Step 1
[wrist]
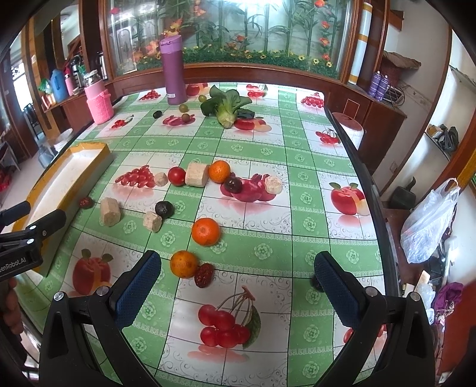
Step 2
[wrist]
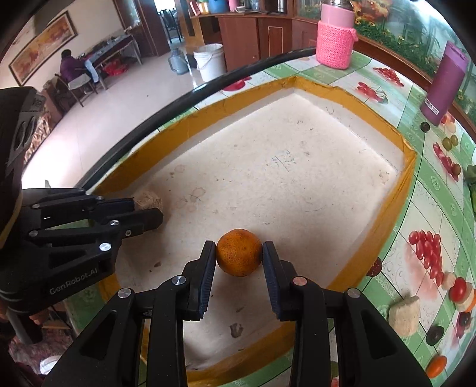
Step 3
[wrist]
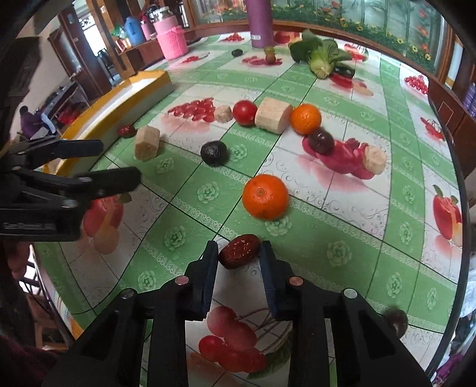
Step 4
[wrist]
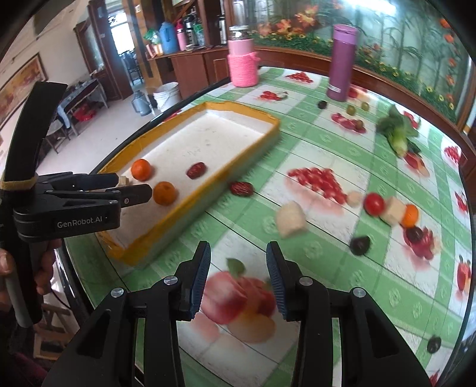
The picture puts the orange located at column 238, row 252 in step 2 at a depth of 11.2 cm.
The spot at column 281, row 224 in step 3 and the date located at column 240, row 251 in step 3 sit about 4.4 cm from each other.
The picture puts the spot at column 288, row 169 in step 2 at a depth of 16.9 cm.
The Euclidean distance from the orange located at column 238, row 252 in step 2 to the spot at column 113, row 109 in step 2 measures 249.4 cm.
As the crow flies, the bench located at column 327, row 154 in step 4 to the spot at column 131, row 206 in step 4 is 32.0 cm.
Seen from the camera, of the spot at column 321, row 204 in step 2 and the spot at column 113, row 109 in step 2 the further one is the spot at column 113, row 109 in step 2.
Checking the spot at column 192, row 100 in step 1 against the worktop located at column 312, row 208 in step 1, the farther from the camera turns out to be the spot at column 192, row 100 in step 1.
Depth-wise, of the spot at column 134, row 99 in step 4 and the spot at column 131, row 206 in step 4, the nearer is the spot at column 131, row 206 in step 4.
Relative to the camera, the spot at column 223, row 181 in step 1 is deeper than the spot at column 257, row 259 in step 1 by 6.3 cm.
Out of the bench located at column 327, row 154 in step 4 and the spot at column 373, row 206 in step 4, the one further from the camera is the bench located at column 327, row 154 in step 4.
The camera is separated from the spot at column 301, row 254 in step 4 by 18.7 cm.
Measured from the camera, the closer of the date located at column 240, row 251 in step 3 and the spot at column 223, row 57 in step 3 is the date located at column 240, row 251 in step 3.
